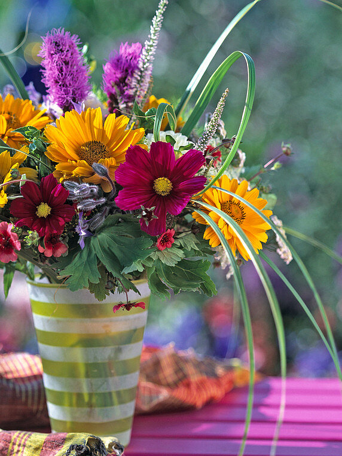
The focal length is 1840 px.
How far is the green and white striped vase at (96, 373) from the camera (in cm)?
174.4
